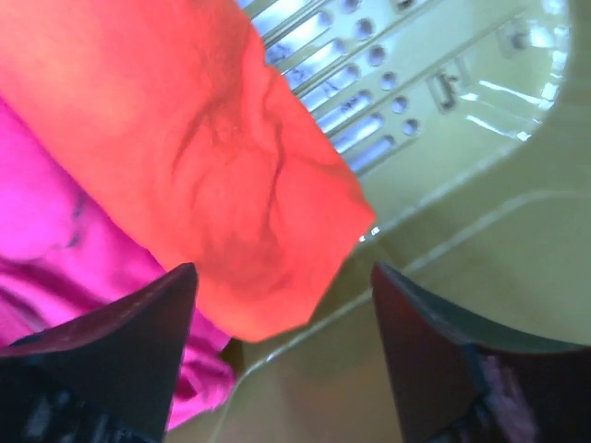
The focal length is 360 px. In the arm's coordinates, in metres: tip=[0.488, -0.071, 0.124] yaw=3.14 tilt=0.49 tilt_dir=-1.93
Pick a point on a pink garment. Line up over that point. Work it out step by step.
Pink garment: at (68, 262)
Spot straight below the gripper: (271, 230)
Error right in the image ~ -0.096 m
Error up in the image ~ -0.005 m
Image right, in the arm's axes = (cos(yaw), sin(yaw)) = (cos(3.14), sin(3.14)) = (-1.000, 0.002)
Image up, in the arm's axes = (-sin(yaw), cos(yaw)) = (-0.002, -1.000)
Move = error right * image right + error up * image up = -0.096 * (-1.000, 0.002) + (-0.005) * (-0.002, -1.000) = (0.096, 0.005) m
New position = tip + move = (0.488, -0.071) + (0.096, 0.005) = (0.584, -0.066) m
Length of the move = sqrt(0.096**2 + 0.005**2) = 0.096 m
Lined up already (within 0.02 m)? 0.096 >= 0.02, so no
